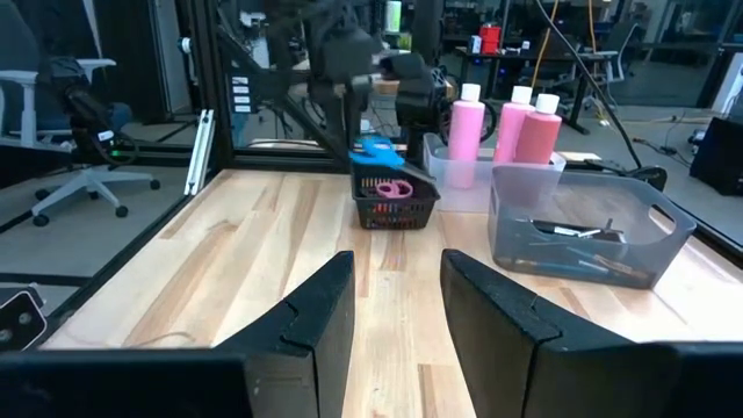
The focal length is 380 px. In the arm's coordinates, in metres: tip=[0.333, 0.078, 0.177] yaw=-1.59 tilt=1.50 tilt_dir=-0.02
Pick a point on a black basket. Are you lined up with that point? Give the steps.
Black basket: at (386, 214)
Spot straight below the gripper: below the image
Offset right in the image ≈ 0.007 m
Offset up in the image ≈ 0.353 m
Image right, in the arm's axes = (cos(yaw), sin(yaw)) = (cos(-1.59), sin(-1.59)) = (-0.019, -1.000)
Image up, in the arm's axes = (-sin(yaw), cos(yaw)) = (1.000, -0.019)
Move = offset right × image right + offset up × image up = 0.007 × (-0.019, -1.000) + 0.353 × (1.000, -0.019) = (0.353, -0.014) m
Goal = tip + move = (0.333, 0.078) + (0.353, -0.014) = (0.686, 0.064) m
Distance to move = √(0.353² + (-0.014)²) = 0.353 m
Lined up (within 0.02 m)? 0.353 ≥ 0.02, so no
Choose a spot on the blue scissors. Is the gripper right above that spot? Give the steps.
Blue scissors: at (367, 157)
Spot straight below the gripper: below the image
Offset right in the image ≈ -0.015 m
Offset up in the image ≈ 0.337 m
Image right, in the arm's axes = (cos(yaw), sin(yaw)) = (cos(-1.59), sin(-1.59)) = (-0.019, -1.000)
Image up, in the arm's axes = (-sin(yaw), cos(yaw)) = (1.000, -0.019)
Move = offset right × image right + offset up × image up = -0.015 × (-0.019, -1.000) + 0.337 × (1.000, -0.019) = (0.337, 0.009) m
Goal = tip + move = (0.333, 0.078) + (0.337, 0.009) = (0.670, 0.087) m
Distance to move = √(0.337² + 0.009²) = 0.337 m
Lined up (within 0.02 m)? 0.337 ≥ 0.02, so no
